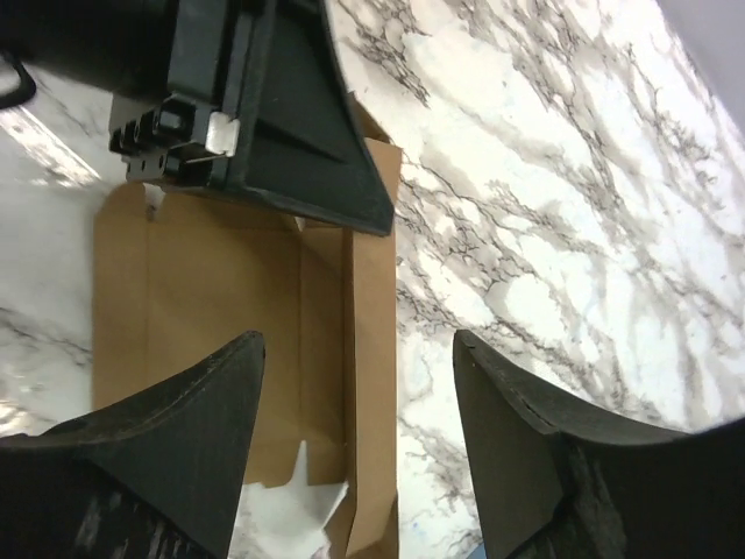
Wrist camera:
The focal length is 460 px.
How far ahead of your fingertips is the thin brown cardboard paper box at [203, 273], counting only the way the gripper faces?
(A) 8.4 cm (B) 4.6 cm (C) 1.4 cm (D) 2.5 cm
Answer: (A) 8.4 cm
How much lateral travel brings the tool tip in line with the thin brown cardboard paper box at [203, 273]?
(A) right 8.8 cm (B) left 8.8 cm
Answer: (B) left 8.8 cm
